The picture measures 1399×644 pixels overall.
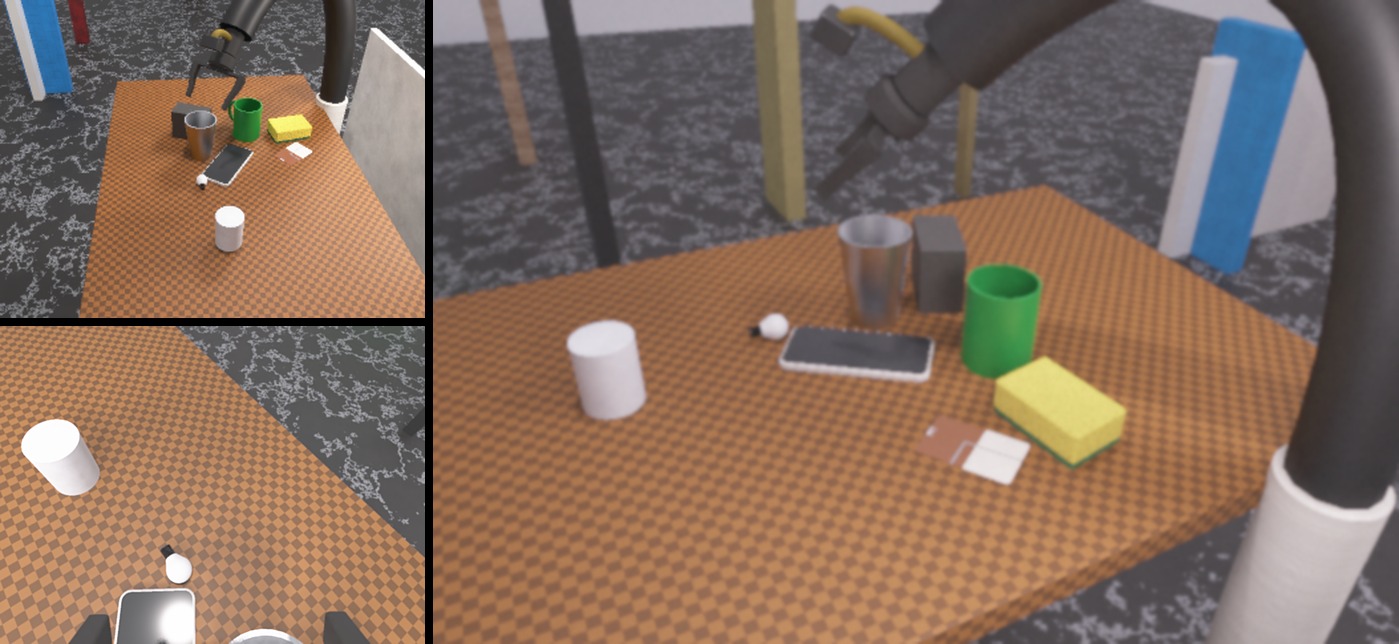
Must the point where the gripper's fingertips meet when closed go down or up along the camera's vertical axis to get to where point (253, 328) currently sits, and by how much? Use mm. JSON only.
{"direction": "up", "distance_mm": 926}

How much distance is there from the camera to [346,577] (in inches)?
11.31

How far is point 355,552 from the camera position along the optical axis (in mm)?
301

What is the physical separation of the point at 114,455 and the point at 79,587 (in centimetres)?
15.8

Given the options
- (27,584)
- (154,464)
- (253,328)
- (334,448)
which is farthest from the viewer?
(253,328)

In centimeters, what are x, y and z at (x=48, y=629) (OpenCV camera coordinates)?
(-14.9, 13.2, 25.1)

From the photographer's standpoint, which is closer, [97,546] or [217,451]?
[97,546]

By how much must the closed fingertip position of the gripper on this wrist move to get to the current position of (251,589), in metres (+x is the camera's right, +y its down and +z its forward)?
(0.037, 0.051, 0.174)

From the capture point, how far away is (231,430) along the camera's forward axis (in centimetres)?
37.6

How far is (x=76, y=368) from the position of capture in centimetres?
42.0

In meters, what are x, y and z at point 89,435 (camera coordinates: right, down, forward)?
(-0.160, -0.064, 0.360)

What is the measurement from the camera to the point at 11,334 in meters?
0.451

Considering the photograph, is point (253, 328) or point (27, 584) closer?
point (27, 584)

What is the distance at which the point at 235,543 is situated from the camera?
29.9 centimetres

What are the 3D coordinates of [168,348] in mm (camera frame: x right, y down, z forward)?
(-72, -226, 455)

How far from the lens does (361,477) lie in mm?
1091

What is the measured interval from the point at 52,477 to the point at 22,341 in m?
0.310

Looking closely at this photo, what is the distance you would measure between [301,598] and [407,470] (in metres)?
1.110

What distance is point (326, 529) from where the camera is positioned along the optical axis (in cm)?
31.3

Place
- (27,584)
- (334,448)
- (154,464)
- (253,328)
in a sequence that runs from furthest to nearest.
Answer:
(253,328), (334,448), (154,464), (27,584)

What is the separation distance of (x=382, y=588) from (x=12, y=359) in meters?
0.582

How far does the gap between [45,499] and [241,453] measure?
23.8 centimetres

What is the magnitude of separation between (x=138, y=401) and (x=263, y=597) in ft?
0.994

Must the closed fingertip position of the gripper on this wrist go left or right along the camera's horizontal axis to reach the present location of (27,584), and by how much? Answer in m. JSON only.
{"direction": "left", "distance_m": 0.181}

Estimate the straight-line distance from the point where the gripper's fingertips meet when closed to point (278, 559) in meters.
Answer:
0.203

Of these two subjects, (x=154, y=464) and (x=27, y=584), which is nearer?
(x=27, y=584)

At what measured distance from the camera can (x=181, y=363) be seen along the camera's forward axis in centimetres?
43.8
